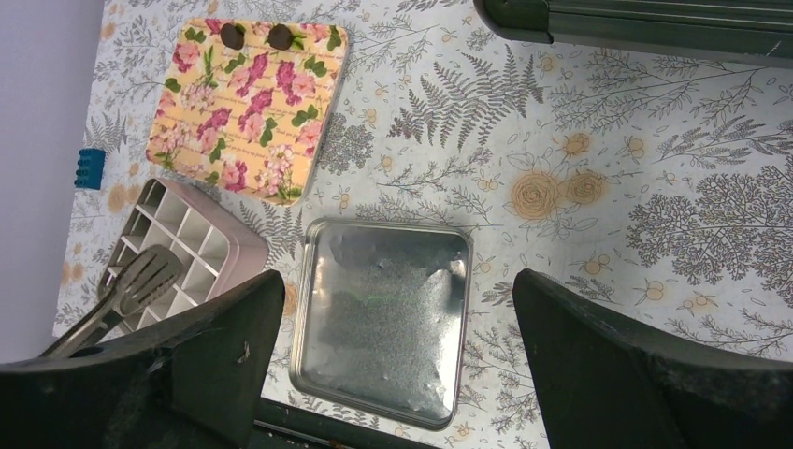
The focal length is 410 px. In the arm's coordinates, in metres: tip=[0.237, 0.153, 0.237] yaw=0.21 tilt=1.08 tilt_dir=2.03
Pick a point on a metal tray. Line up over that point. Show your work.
Metal tray: at (386, 276)
Spot straight below the gripper: (513, 284)
Gap right in the picture ≈ -0.124 m
Gap up in the picture ≈ 0.010 m
Picture right, in the arm's axes = (cos(yaw), sin(yaw)) = (cos(0.21), sin(0.21)) = (0.978, 0.208)
Picture up, in the arm's axes = (-sin(yaw), cos(yaw)) = (-0.208, 0.978)
Move = gap right * picture right + gap up * picture up = -0.124 * (0.978, 0.208) + 0.010 * (-0.208, 0.978) = (-0.123, -0.016) m
Goal = tip + move = (0.237, 0.153) + (-0.123, -0.016) = (0.114, 0.137) m
Distance to move = sqrt((-0.123)^2 + (-0.016)^2) = 0.124 m
Lined up already (within 0.02 m)? 0.124 >= 0.02, so no
